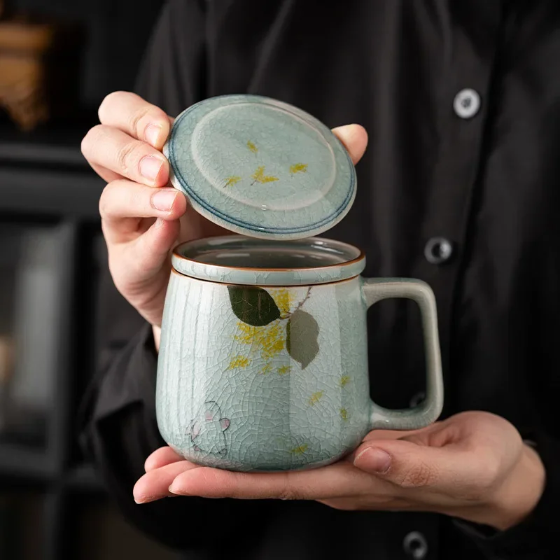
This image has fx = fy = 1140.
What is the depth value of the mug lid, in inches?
18.8 inches
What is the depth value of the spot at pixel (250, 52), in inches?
26.6 inches
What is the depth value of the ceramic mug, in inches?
18.7 inches
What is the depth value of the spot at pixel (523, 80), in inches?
24.5 inches
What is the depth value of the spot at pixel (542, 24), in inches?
24.4 inches
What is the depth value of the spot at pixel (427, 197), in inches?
25.3 inches
